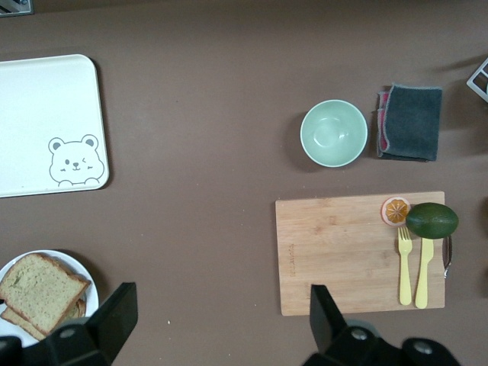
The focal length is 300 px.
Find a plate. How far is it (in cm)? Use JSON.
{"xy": [90, 293], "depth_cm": 60.1}
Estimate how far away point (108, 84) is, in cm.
58.5
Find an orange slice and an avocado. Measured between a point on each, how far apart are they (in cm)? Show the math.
Orange slice: pixel (395, 209), depth ≈ 56.9 cm
Avocado: pixel (431, 220), depth ≈ 51.4 cm
Gap in the image plane ≈ 3.9 cm
Depth gap = 56.9 − 51.4 = 5.5 cm
Total distance = √(gap in the image plane² + depth gap²) = √(3.9² + 5.5²) = 6.7 cm
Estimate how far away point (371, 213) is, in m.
0.575
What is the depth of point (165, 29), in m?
0.572
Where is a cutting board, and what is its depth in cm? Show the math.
Position in the image: (336, 243)
Edge pixels: (359, 196), (366, 311)
Size in pixels = √((366 − 359)² + (311 − 196)²) = 115 px
Actual size ≈ 23.6 cm
Depth = focal length × actual size ÷ size in pixels = 300 × 23.6 ÷ 115 = 61.6 cm
